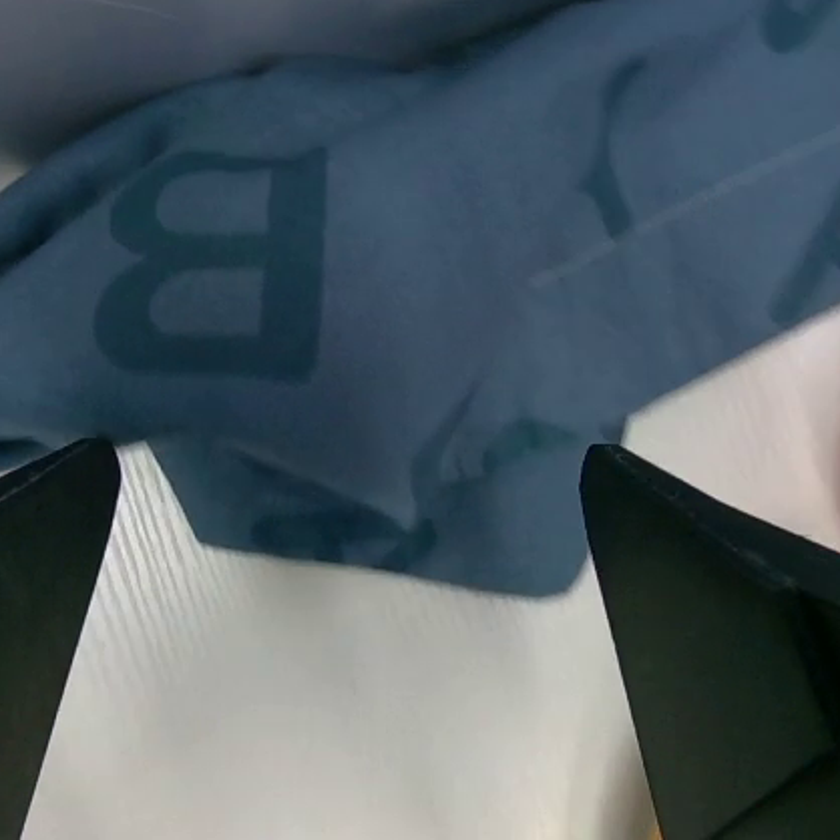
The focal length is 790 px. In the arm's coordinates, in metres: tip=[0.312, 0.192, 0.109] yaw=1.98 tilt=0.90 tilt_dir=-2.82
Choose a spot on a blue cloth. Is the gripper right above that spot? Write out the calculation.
Blue cloth: pixel (370, 292)
Where the gripper would land: (339, 447)
Error right in the image ≈ 0.008 m
Error up in the image ≈ 0.035 m
Image right, in the arm's axes = (cos(yaw), sin(yaw)) = (cos(1.98), sin(1.98)) = (-0.398, 0.917)
Image up, in the arm's axes = (-sin(yaw), cos(yaw)) = (-0.917, -0.398)
Move = error right × image right + error up × image up = 0.008 × (-0.398, 0.917) + 0.035 × (-0.917, -0.398) = (-0.035, -0.007) m
Goal = tip + move = (0.312, 0.192) + (-0.035, -0.007) = (0.277, 0.185) m
Distance to move = √((-0.035)² + (-0.007)²) = 0.036 m
Lined up (within 0.02 m)? 0.036 ≥ 0.02, so no
